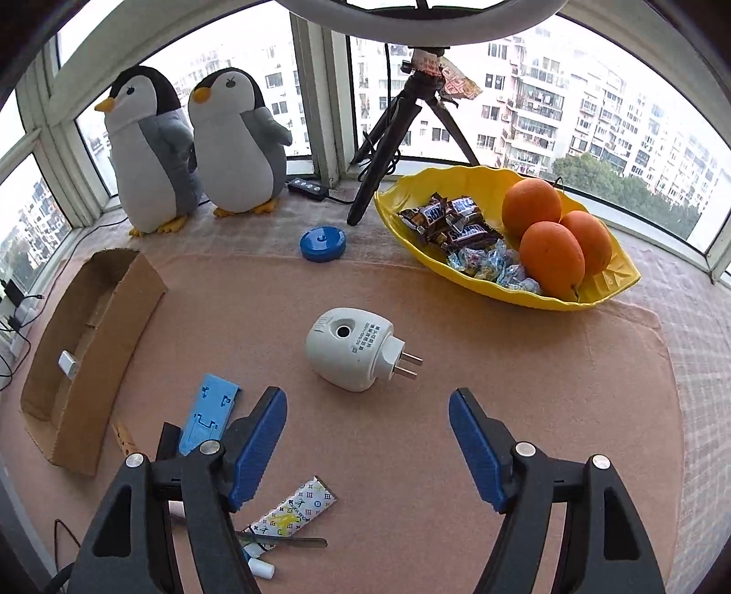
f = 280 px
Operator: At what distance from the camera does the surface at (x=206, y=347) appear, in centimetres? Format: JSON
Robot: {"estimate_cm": 23.6}
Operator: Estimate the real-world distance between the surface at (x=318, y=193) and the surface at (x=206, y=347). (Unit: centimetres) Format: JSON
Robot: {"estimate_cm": 24.6}
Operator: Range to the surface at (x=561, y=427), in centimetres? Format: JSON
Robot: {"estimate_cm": 17.7}
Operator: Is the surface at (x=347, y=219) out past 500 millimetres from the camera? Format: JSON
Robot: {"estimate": false}
